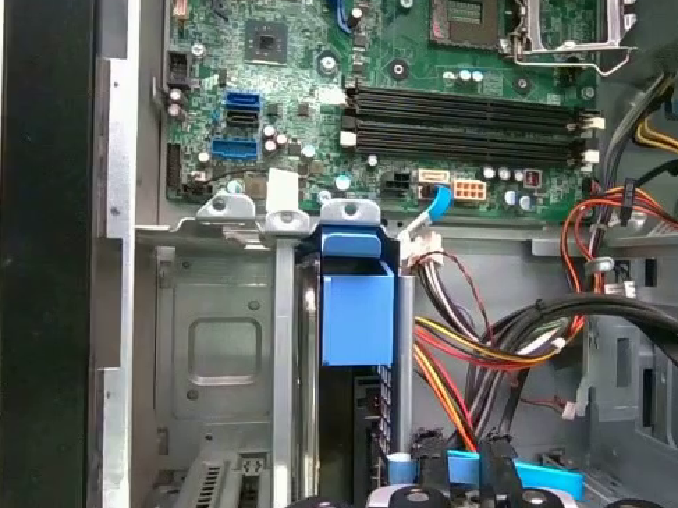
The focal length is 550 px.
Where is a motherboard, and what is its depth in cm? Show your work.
Location: (339, 49)
Endpoints: (166, 71), (593, 71)
Size in the image = 593 − 166 = 427 px
True size ≈ 24.3 cm
Depth = focal length × true size / size in the image = 550 × 24.3 / 427 = 31.3 cm
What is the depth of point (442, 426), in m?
0.321
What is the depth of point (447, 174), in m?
0.307
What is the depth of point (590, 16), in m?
0.338
